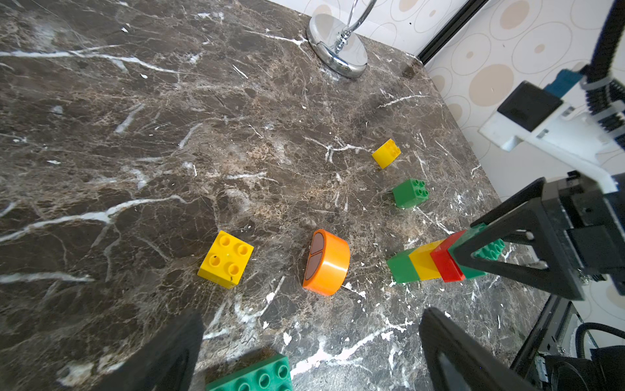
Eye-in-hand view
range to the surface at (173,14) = 11.6 in
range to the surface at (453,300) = 13.8 in
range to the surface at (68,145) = 7.3 in
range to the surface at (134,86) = 9.2 in
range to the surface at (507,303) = 16.6 in
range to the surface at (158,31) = 10.8 in
